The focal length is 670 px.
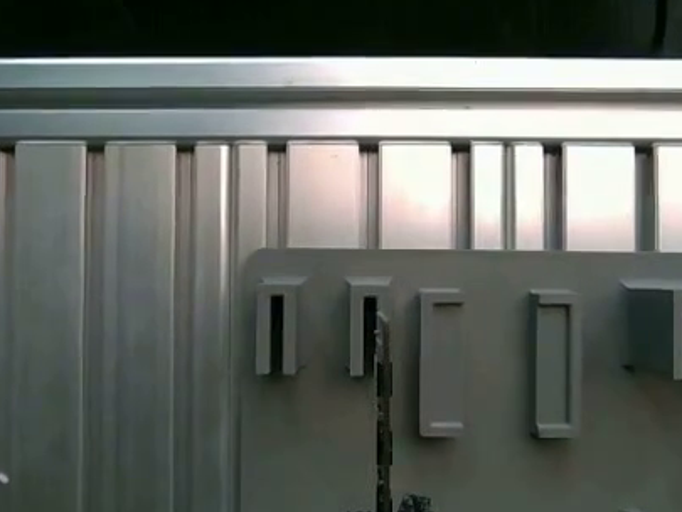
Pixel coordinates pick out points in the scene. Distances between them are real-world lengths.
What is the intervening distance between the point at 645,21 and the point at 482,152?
96.7 cm

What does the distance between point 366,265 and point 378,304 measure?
2.3 cm

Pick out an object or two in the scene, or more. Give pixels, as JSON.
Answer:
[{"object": "slotted holder block", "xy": [367, 327]}]

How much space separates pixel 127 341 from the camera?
0.932 feet

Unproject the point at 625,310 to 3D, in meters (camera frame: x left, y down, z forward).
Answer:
(-0.118, 0.023, 0.278)

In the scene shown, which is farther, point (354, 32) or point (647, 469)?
point (354, 32)

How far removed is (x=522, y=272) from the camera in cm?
27.8

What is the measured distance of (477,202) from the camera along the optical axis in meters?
0.286

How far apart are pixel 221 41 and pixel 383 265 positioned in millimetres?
905

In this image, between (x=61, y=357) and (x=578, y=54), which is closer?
(x=61, y=357)

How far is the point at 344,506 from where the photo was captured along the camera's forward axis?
277 millimetres

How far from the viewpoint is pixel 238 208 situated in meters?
0.286

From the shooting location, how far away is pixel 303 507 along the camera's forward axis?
277mm

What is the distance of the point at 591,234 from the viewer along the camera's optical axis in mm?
285

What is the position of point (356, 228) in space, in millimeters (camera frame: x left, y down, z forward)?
(-6, -12, 285)

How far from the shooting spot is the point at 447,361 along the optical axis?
0.882 feet
